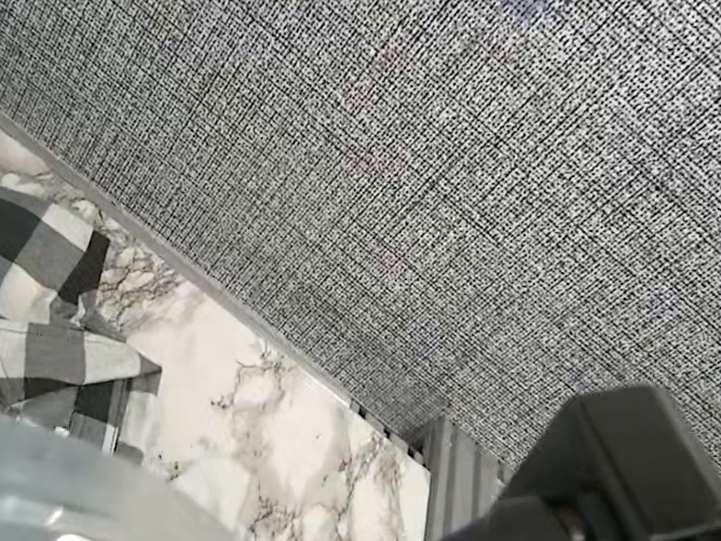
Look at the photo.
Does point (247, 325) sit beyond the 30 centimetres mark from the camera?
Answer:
Yep.
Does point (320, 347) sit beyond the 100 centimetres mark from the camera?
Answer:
Nope.
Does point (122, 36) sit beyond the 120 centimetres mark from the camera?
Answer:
Nope.
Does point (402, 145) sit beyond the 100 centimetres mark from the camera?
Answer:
Nope.
